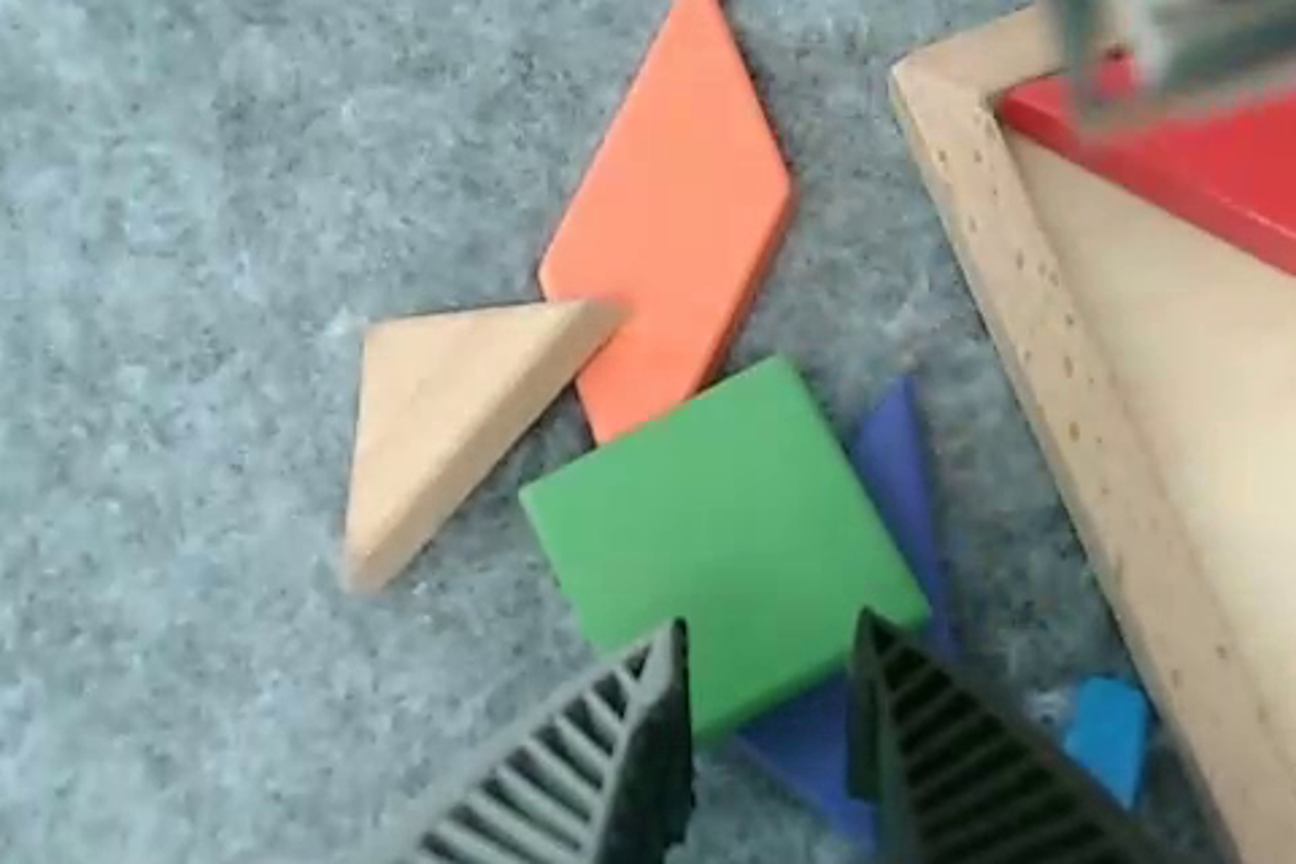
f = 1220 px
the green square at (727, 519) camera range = 5.4in
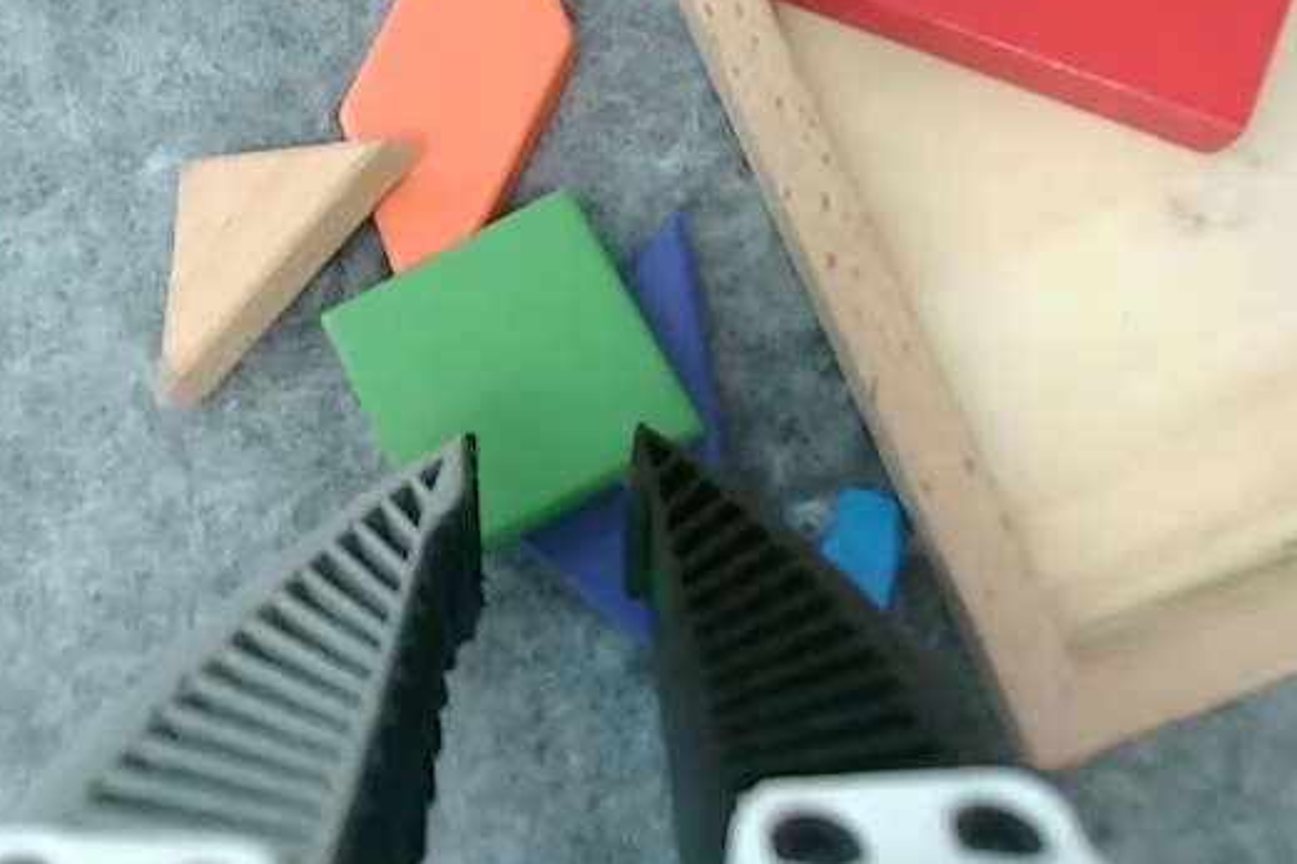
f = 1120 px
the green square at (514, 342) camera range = 5.4in
